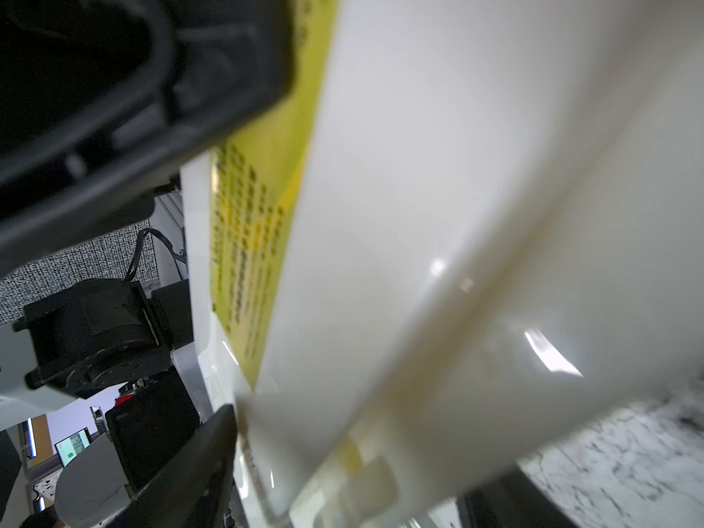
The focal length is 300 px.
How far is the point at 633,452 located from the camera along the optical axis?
98 millimetres

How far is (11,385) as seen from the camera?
20.5cm

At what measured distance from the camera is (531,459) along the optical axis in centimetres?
12.5

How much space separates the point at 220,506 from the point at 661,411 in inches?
5.11

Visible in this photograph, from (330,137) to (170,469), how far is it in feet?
0.256

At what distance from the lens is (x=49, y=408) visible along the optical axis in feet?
0.743

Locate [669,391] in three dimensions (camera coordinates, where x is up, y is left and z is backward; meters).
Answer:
(-0.034, -0.092, -0.088)

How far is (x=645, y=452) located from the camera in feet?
0.316

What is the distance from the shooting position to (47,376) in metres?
0.214

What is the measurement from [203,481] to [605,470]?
0.130 metres

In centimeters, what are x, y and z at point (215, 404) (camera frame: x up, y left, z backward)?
(-4.5, 4.7, -10.1)

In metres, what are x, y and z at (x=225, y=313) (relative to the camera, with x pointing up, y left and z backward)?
(-0.012, 0.033, -0.077)

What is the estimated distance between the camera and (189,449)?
7.5 centimetres

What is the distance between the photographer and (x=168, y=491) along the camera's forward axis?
0.063 meters

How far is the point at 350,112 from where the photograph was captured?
4.3cm

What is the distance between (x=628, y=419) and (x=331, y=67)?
128 millimetres

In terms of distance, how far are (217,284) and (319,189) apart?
0.042 meters
